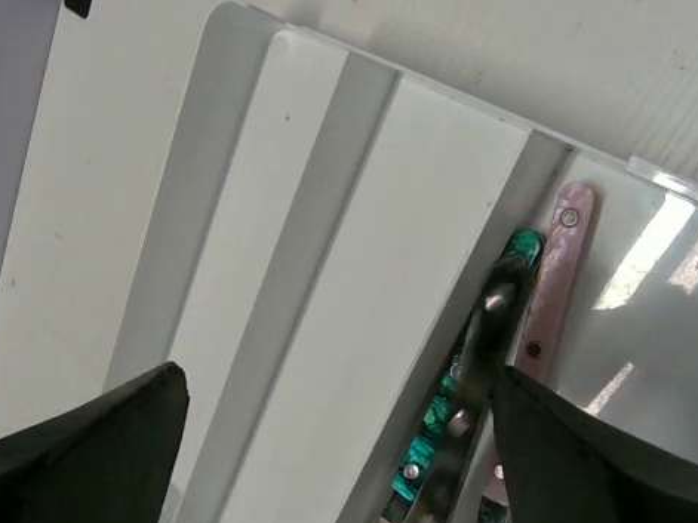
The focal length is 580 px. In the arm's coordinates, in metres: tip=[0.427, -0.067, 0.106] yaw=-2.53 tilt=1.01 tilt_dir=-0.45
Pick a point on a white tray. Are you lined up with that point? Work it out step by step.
White tray: pixel (341, 194)
Spot straight below the gripper: (477, 352)
Gap right in the image ≈ -0.069 m
Gap up in the image ≈ 0.063 m
Image right, in the arm's axes = (cos(yaw), sin(yaw)) = (cos(-2.53), sin(-2.53)) = (-0.819, -0.574)
Image up, in the arm's axes = (-sin(yaw), cos(yaw)) = (0.574, -0.819)
Move = gap right × image right + gap up × image up = -0.069 × (-0.819, -0.574) + 0.063 × (0.574, -0.819) = (0.093, -0.012) m
New position = tip + move = (0.427, -0.067) + (0.093, -0.012) = (0.520, -0.079) m
Distance to move = √(0.093² + (-0.012)²) = 0.094 m
Lined up (within 0.02 m)? 0.094 ≥ 0.02, so no
